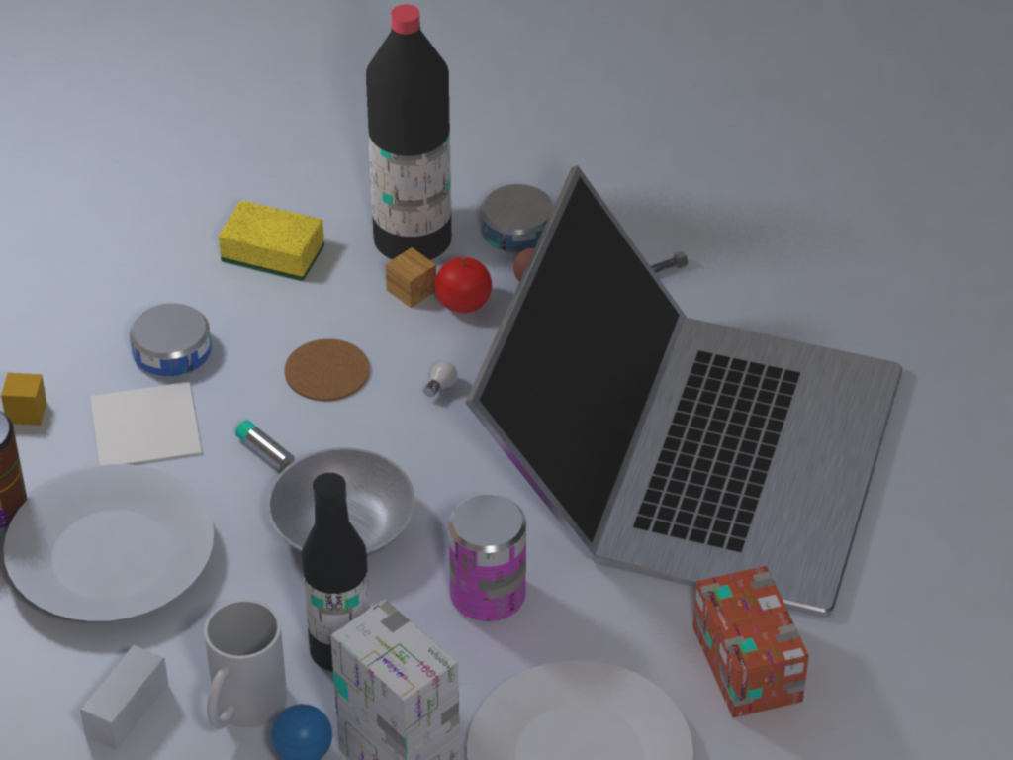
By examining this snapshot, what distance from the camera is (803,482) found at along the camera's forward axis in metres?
2.61

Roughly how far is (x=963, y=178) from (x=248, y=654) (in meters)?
1.05

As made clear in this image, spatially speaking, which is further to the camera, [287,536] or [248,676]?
[287,536]

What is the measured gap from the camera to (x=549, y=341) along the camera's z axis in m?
2.56

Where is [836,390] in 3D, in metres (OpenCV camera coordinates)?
(0.346, 0.011, 2.702)

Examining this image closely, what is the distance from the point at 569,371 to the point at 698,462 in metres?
0.17

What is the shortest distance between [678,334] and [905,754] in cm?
57.5

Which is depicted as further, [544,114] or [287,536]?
[544,114]

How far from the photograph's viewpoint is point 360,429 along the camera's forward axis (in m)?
2.68

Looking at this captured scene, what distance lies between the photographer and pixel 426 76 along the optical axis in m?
2.69

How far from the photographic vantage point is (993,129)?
302.4 cm

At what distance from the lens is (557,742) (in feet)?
7.84

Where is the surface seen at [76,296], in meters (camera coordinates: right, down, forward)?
(-0.470, -0.091, 2.819)

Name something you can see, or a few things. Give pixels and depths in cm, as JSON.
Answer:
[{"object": "laptop", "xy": [678, 420], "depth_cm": 267.0}, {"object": "box", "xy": [750, 641], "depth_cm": 238.9}]

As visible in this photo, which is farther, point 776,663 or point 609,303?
point 609,303

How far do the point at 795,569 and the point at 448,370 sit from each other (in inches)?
17.04

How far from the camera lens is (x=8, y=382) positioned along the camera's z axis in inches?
104.97

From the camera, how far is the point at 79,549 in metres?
2.56
